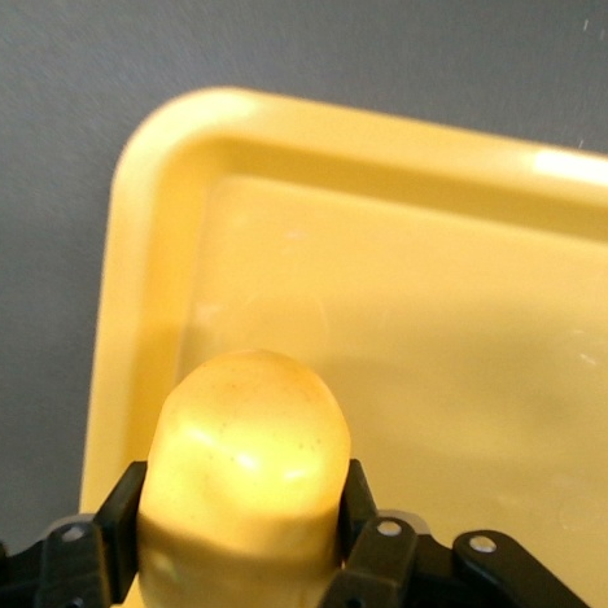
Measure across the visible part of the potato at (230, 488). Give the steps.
Actual span ≈ 5.3 cm
Edge pixels: (145, 476), (338, 504)
Span in pixels = √((338 - 145)² + (504 - 476)²) = 195 px
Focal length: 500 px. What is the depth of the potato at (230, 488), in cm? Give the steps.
Distance = focal length × actual span / span in pixels = 500 × 5.3 / 195 = 13.6 cm
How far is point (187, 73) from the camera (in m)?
0.183
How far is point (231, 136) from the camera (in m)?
0.162
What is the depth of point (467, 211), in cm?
18.4
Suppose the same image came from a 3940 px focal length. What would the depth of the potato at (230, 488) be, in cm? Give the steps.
Distance = focal length × actual span / span in pixels = 3940 × 5.3 / 195 = 107.1 cm
